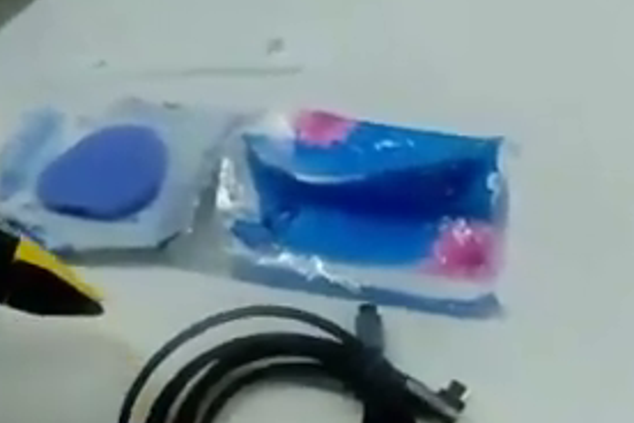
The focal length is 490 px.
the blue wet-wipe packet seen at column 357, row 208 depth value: 22.8 cm
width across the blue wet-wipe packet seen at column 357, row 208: 13.7 cm
